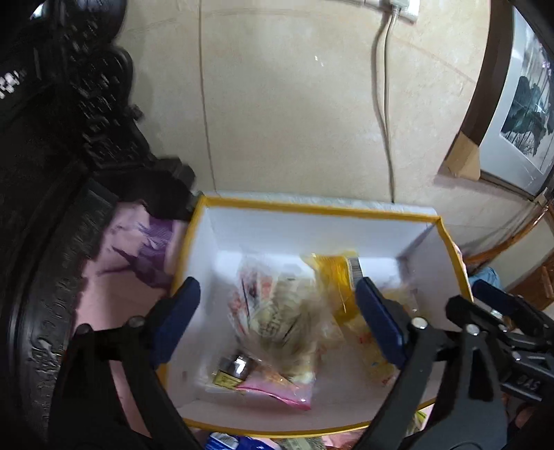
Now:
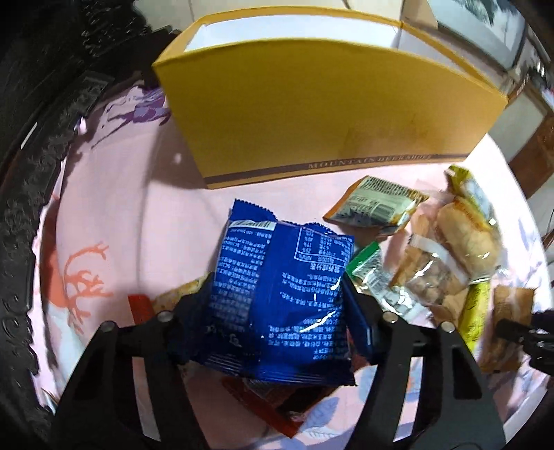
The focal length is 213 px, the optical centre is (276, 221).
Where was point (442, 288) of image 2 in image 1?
out of view
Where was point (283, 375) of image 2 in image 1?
moved
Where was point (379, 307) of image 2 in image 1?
on the gripper
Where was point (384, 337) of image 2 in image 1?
on the gripper
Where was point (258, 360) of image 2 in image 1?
moved
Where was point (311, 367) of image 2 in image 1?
moved
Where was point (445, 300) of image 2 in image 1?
out of view
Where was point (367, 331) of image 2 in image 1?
on the gripper
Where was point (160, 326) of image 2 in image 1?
on the gripper
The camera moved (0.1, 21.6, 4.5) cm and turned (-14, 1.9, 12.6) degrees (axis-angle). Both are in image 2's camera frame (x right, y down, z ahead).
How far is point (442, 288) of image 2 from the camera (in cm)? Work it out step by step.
Match in image 1: out of view, so can't triangulate
Depth ≈ 11.0 cm
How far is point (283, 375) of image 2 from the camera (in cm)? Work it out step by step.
Match in image 1: it moved, so can't triangulate
Depth ≈ 8.1 cm
